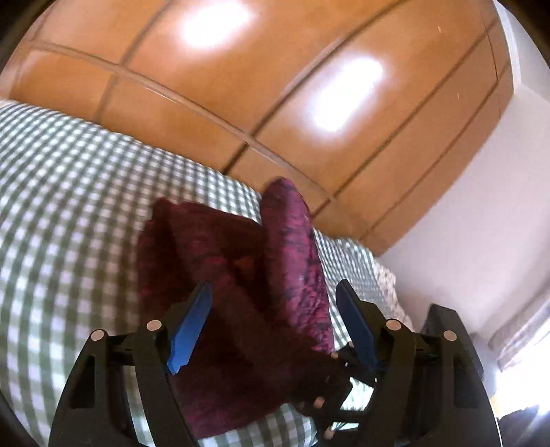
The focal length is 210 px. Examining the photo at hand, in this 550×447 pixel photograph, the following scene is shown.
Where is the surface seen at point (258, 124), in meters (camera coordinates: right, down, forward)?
(-0.041, -0.253, 0.468)

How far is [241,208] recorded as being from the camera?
0.49 m

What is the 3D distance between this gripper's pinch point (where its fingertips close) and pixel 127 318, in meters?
0.17

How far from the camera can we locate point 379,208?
0.88m

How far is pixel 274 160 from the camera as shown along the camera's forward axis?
56.2 centimetres

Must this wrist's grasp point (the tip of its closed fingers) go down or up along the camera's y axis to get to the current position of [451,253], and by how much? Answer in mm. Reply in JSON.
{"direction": "down", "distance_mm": 106}

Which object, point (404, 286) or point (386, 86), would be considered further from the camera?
point (404, 286)

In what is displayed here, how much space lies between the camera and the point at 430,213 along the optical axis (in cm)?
104.7

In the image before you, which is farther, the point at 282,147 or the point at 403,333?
the point at 282,147

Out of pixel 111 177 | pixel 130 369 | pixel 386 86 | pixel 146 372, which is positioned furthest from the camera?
pixel 386 86

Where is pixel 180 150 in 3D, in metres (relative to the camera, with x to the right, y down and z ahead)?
(-0.231, -0.193, 0.453)

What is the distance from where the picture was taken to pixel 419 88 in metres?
0.48

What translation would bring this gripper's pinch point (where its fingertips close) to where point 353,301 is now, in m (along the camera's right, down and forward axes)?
(0.037, -0.001, -0.041)

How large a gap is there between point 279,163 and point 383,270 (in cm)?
83.2

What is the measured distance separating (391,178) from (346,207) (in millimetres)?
237

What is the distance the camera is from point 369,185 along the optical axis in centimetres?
75.8

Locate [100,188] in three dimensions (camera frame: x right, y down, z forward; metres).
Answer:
(-0.270, -0.063, 0.239)

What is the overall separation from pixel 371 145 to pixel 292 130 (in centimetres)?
29.9

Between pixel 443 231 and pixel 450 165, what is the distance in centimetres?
39.7

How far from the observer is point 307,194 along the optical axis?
0.69 meters

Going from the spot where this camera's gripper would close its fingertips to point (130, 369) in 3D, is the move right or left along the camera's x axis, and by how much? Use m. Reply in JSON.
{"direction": "left", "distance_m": 0.140}

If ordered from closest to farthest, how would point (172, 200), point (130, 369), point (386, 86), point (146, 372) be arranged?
point (146, 372) → point (130, 369) → point (172, 200) → point (386, 86)

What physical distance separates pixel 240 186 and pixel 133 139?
0.31 meters

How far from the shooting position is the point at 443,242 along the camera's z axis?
0.95 meters

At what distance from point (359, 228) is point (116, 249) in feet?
3.13

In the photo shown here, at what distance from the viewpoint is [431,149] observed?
707 mm

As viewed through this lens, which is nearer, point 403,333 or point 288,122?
point 403,333
